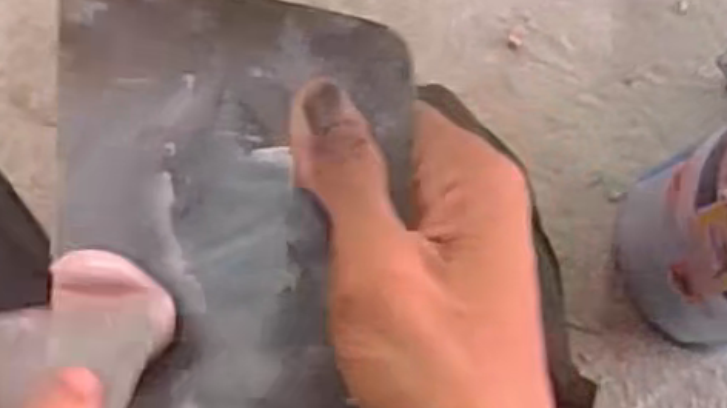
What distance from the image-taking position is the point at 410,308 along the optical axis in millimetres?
251

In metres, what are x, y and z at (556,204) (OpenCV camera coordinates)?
(0.157, 0.000, 0.810)

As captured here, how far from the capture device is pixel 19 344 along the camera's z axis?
0.891 feet

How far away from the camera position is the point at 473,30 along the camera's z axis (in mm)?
821

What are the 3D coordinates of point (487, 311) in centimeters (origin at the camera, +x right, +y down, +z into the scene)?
(3.2, 2.8, 26.1)

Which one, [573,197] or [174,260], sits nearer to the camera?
[174,260]

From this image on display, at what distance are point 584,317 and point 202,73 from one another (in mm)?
566

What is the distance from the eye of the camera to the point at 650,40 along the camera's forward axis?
84.2 cm

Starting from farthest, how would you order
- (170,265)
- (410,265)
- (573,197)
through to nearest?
(573,197), (170,265), (410,265)

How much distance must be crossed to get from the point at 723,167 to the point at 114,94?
44.0 cm

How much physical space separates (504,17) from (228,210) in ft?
1.908

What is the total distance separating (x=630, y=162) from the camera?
2.682 feet

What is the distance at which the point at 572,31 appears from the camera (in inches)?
32.98

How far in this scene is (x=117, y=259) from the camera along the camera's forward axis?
0.279 m

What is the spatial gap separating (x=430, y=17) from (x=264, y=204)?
55.6 cm

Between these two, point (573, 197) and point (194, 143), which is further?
point (573, 197)

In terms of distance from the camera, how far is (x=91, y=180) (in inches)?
11.14

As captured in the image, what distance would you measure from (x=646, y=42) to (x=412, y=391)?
25.90 inches

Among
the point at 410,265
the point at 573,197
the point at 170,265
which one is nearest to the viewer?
the point at 410,265

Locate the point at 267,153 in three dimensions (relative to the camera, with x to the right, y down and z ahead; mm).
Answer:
(-27, -14, 288)

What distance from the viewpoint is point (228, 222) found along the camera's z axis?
0.286m

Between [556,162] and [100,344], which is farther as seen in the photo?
[556,162]
